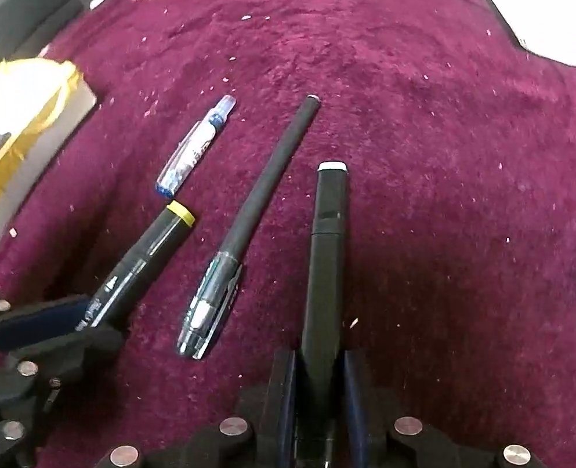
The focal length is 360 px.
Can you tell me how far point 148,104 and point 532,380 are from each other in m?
0.266

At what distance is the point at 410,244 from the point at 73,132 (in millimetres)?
247

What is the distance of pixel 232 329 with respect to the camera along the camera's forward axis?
0.449 ft

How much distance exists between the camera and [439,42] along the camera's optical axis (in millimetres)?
204

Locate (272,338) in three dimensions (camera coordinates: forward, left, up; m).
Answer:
(0.132, 0.006, -0.040)

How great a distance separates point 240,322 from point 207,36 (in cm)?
23.0

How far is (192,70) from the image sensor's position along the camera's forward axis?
0.230 meters

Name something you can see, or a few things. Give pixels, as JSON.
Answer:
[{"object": "clear cap", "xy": [209, 308]}, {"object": "clear blue-tipped pen", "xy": [197, 145]}]

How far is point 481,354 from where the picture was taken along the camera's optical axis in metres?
0.113

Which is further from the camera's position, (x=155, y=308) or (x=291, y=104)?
(x=291, y=104)

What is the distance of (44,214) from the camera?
197 millimetres

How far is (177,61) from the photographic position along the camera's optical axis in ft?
0.793

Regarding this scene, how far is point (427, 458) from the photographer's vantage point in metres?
0.062

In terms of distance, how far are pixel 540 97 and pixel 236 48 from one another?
0.678ft

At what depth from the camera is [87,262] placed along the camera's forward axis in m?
0.168

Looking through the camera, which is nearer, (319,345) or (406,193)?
(319,345)

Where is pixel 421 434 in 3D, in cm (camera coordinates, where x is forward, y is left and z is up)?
(7.0, -3.1, -4.6)

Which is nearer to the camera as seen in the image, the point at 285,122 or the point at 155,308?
the point at 155,308
